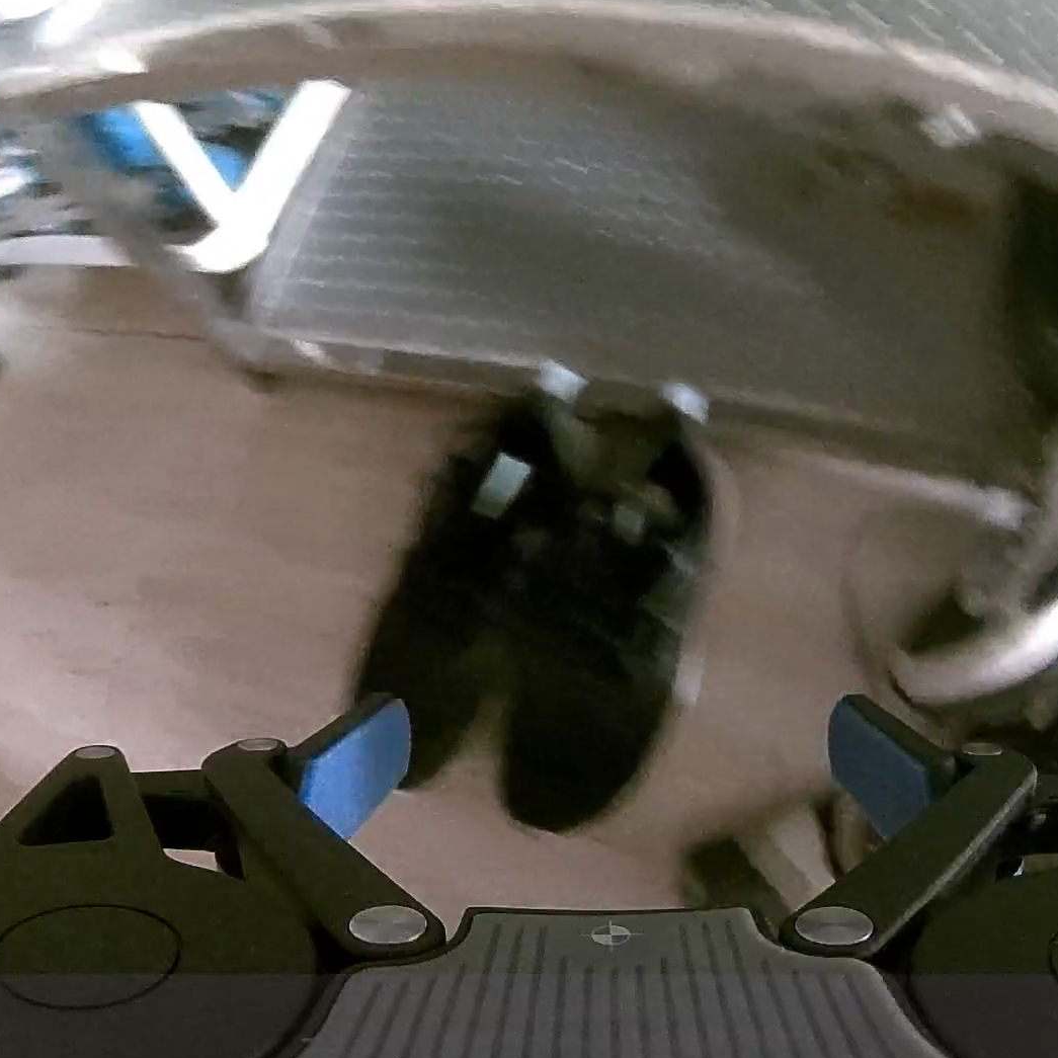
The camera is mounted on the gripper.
Question: Is the black shoe at 612,588's width bigger than 0.04 metres?
Answer: Yes

Question: What's the camera depth reading for the black shoe at 612,588?
Answer: 0.382 metres

Question: How long would the black shoe at 612,588 be if I held it up to a ruler?
Answer: 0.234 metres

